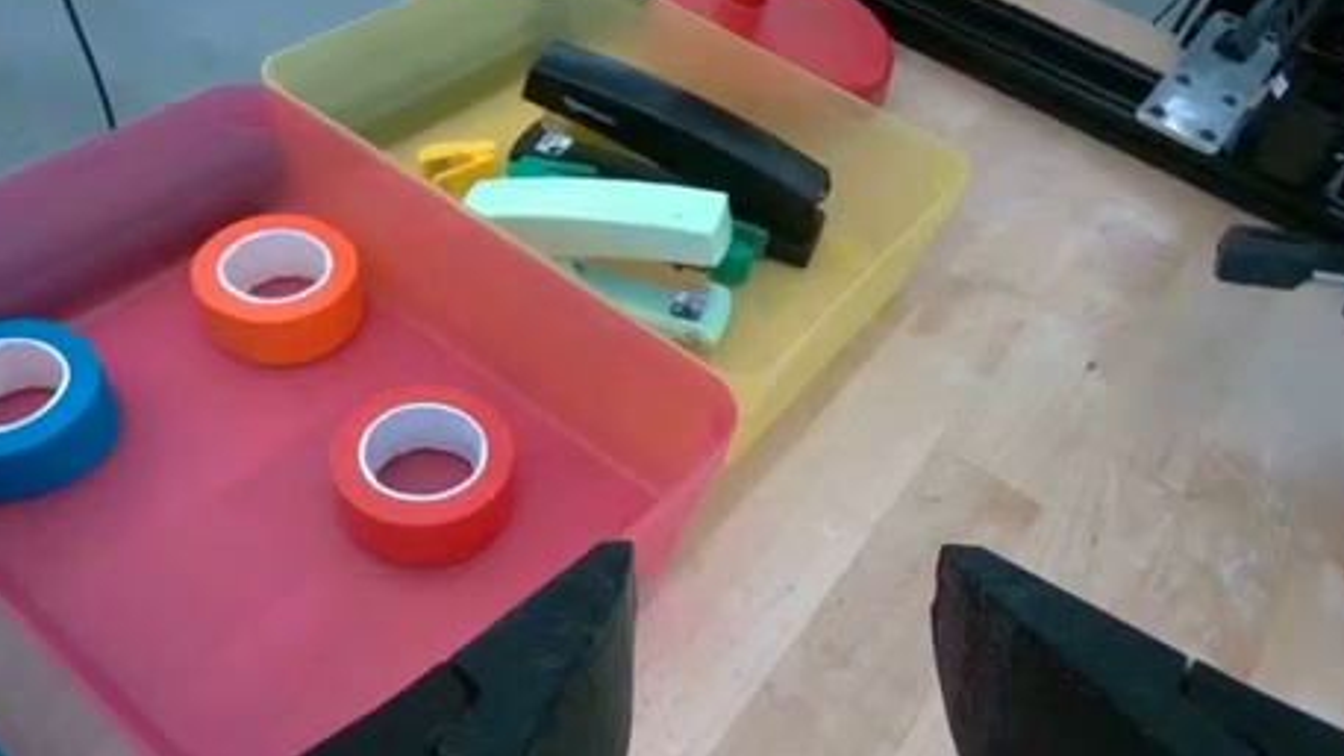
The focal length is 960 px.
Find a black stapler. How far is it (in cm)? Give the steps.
Position in the image: (724, 157)
Edges: (547, 50), (822, 227)
Span in the image = sqrt((822 - 547)^2 + (227 - 50)^2) = 327 px
Actual span ≈ 15.0 cm
Depth = focal length * actual span / span in the image = 960 * 15.0 / 327 = 44.0 cm
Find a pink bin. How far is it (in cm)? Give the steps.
Position in the image: (242, 633)
Edges: (16, 607), (436, 195)
Span in the image = sqrt((436 - 16)^2 + (607 - 195)^2) = 588 px
Actual span ≈ 19.5 cm
Depth = focal length * actual span / span in the image = 960 * 19.5 / 588 = 31.8 cm
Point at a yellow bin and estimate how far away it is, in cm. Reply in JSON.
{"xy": [410, 75], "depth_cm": 45.8}
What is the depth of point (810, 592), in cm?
34.3
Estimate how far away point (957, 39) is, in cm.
60.3
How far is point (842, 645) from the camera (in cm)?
33.2
